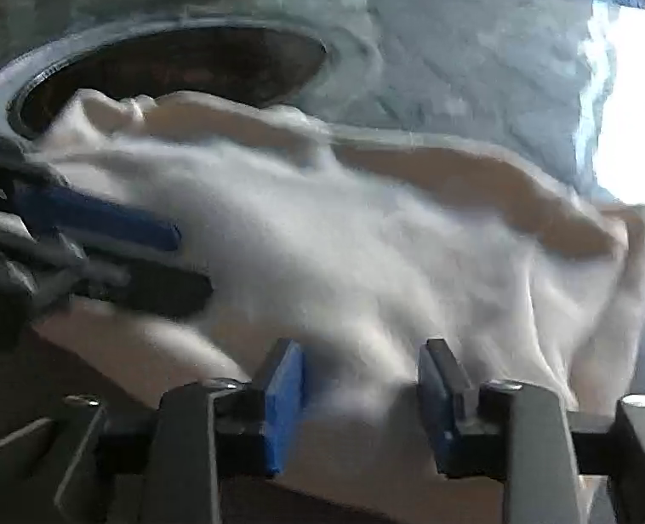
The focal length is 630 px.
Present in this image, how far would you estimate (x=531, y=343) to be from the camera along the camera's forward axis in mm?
161

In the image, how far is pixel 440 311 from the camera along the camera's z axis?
0.610 feet

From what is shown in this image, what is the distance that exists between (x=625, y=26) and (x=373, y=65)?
0.26 m

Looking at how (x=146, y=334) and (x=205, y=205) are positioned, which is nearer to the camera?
(x=146, y=334)

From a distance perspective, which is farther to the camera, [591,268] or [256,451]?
[591,268]

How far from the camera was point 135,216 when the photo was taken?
20.6 cm

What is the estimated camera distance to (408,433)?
5.56 inches

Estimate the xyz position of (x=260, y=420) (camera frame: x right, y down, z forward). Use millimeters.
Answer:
(-10, 25, 96)

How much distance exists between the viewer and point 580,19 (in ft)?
1.65

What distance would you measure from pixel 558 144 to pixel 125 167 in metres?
0.22

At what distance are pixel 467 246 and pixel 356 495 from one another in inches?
4.04

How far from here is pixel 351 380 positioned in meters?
0.15

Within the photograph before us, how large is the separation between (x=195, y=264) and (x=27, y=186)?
0.06m

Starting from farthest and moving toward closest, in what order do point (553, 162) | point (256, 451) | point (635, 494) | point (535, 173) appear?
1. point (553, 162)
2. point (535, 173)
3. point (256, 451)
4. point (635, 494)

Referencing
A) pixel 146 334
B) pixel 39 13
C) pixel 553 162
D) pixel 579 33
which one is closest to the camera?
pixel 146 334

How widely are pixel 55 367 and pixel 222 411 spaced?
12.9 centimetres

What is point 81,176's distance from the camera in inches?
10.21

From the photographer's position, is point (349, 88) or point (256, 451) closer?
point (256, 451)

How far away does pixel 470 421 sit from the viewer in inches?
3.76

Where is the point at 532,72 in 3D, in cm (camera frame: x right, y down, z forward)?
(14.1, -12.7, 39.6)

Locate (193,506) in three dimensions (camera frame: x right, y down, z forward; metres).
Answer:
(-0.015, 0.028, 0.066)

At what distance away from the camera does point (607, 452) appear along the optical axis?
8.4cm

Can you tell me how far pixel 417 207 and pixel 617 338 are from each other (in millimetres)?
88
